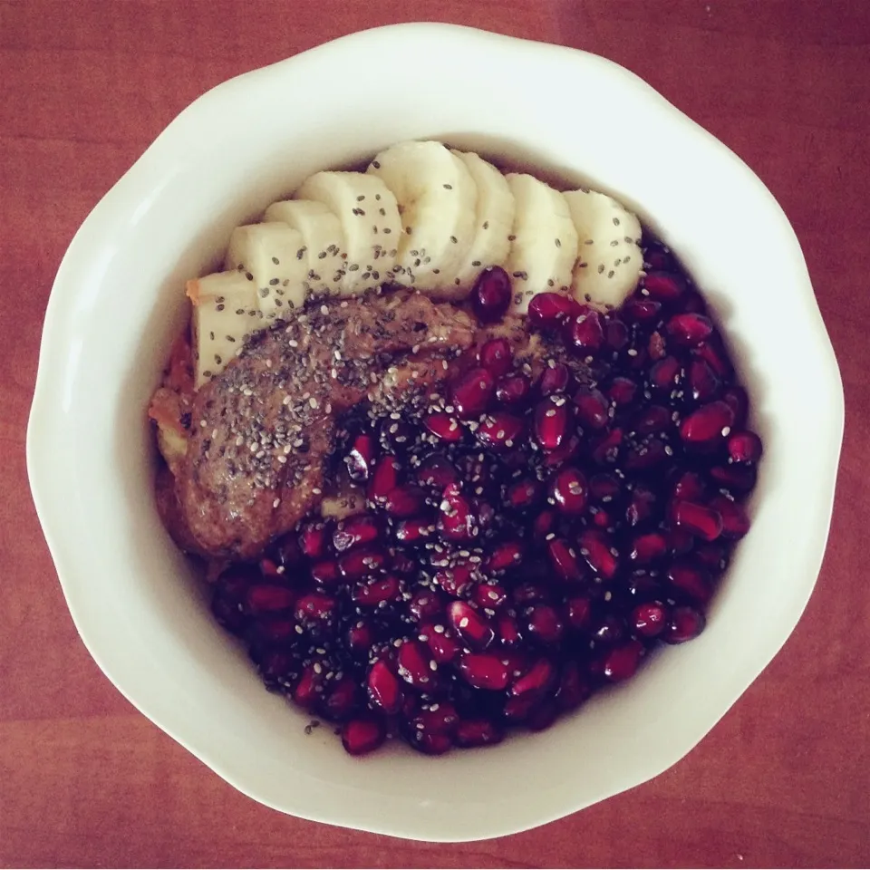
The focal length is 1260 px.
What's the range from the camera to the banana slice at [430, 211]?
0.250 meters

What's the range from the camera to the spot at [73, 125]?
0.265 meters

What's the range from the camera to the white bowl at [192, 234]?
0.238 meters

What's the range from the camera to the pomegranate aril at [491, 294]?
0.251 meters

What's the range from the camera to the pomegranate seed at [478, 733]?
0.247 meters

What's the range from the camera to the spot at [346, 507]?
0.256 meters

